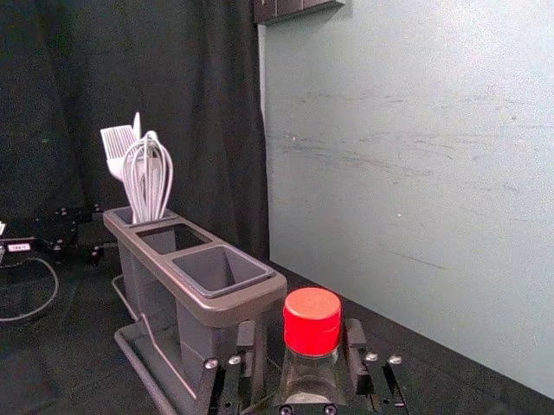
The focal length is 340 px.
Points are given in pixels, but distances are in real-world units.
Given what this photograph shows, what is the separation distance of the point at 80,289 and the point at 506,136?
71.7 centimetres

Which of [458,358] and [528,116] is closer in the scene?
[458,358]

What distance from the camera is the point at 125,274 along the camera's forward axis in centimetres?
36.2

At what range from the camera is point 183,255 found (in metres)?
0.25

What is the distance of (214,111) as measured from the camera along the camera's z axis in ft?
3.07

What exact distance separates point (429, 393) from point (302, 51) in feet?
2.48

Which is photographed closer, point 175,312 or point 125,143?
point 125,143

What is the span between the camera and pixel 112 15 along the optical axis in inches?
30.15

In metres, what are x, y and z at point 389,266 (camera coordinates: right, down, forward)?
(0.256, 0.133, 0.773)

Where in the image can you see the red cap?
[312,322]

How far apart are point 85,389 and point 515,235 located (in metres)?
0.66

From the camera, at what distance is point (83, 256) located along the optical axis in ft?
1.36

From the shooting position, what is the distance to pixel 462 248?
64.5cm

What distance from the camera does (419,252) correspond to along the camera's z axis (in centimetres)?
71.2

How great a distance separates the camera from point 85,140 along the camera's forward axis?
0.81 metres

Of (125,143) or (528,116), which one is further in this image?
(528,116)

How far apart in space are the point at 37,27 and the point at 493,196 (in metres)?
0.93

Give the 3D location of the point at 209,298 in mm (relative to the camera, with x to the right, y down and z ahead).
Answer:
(-39, 53, 197)
